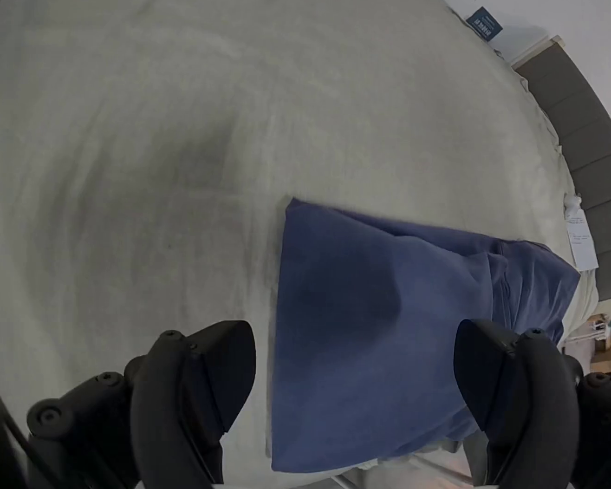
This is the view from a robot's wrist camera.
Q: Which is closest to the camera between the spot at pixel x=215, y=251 and the spot at pixel x=390, y=221?
A: The spot at pixel x=215, y=251.
Q: Is the spot at pixel x=172, y=276 nearer than 0.23 m to the camera or not?
A: Yep.
Q: Compute the norm of the vector from the spot at pixel x=335, y=213 to the spot at pixel x=219, y=244. No need to be exact.
A: 0.07 m.
